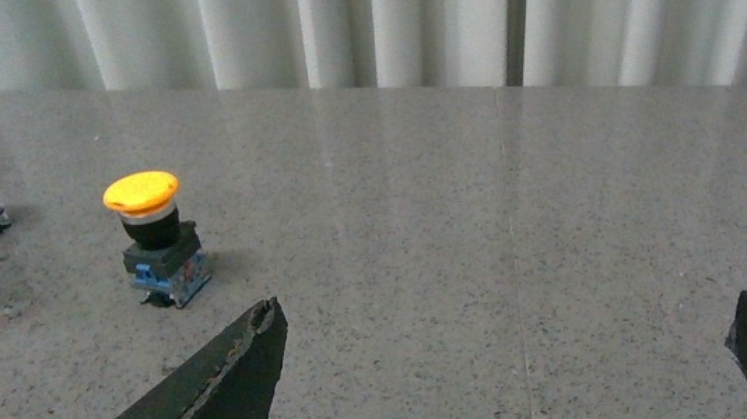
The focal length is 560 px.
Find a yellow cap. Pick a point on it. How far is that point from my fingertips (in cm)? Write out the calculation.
Where the fingertips would meet: at (491, 313), depth ≈ 10.0 cm
Yellow cap: at (137, 194), depth ≈ 30.9 cm
Forward = object depth - fingertip depth = 30.9 - 10.0 = 20.9 cm
Right of the fingertips ≈ -18.1 cm
Down from the fingertips ≈ -1.9 cm
Straight-line distance = √(forward² + right² + down²) = √(20.9² + (-18.1)² + (-1.9)²) = 27.7 cm
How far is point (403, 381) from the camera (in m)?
0.289
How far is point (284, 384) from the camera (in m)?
0.289
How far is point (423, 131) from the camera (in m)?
0.559
